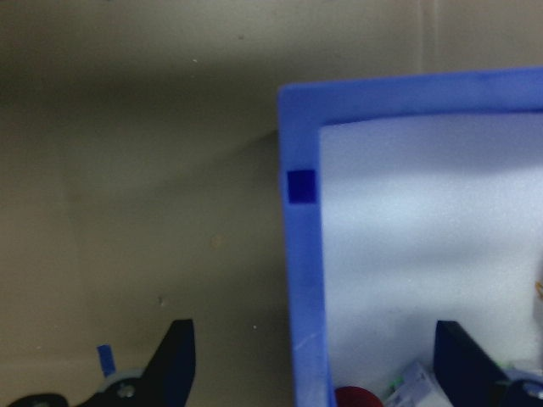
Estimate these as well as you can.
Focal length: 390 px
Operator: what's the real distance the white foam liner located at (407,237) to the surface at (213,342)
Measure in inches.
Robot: 5.6 inches
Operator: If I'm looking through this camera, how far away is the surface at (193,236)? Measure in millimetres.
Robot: 246 millimetres
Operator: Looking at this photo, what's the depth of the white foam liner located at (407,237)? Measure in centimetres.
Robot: 23.4 centimetres
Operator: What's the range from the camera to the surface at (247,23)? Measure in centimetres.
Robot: 22.0 centimetres
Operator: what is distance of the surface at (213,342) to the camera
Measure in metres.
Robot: 0.262 metres
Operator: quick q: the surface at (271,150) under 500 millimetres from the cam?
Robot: yes
